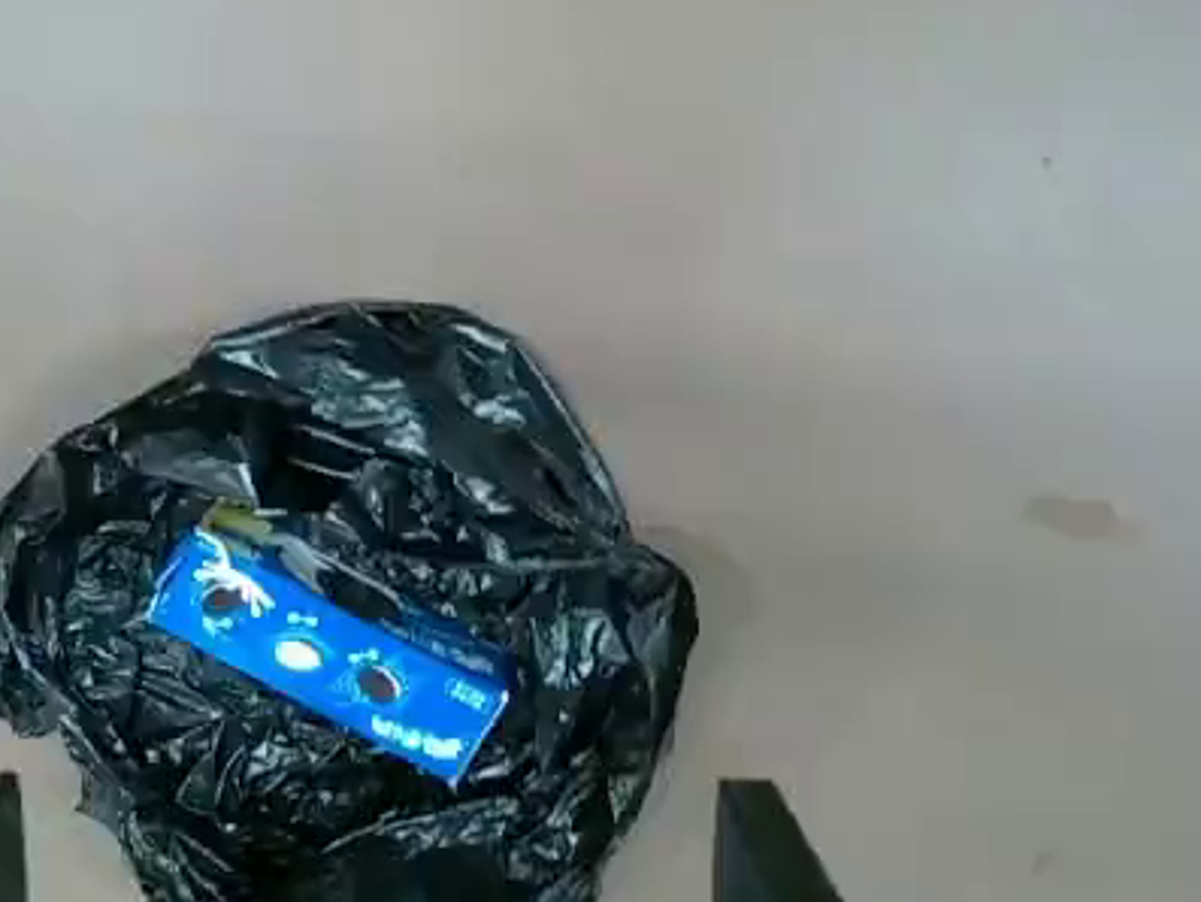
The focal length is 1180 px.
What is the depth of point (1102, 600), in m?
0.641
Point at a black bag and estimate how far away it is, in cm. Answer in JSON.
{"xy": [464, 494], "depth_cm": 52.3}
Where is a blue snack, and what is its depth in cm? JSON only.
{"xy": [328, 640], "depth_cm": 57.1}
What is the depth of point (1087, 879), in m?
0.670
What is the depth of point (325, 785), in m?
0.639
